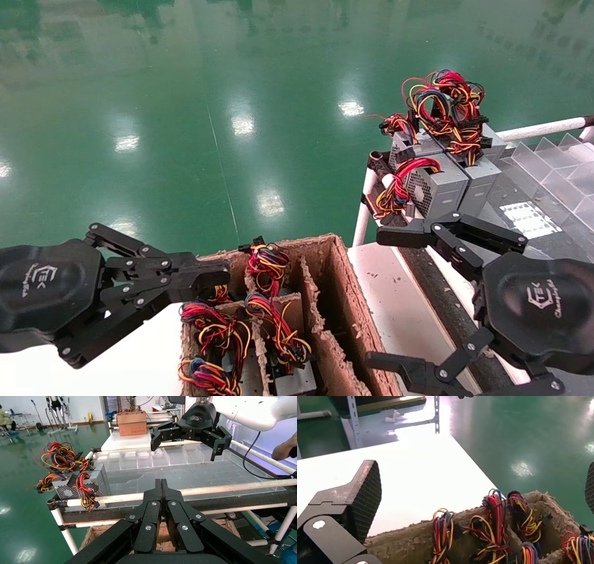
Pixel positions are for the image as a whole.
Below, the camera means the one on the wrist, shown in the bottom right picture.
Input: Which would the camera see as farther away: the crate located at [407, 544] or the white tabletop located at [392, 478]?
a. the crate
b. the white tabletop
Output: b
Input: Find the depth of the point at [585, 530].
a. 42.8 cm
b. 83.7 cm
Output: a
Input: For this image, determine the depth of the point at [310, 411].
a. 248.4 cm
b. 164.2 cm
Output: a
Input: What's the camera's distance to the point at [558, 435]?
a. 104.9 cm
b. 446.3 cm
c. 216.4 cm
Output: c
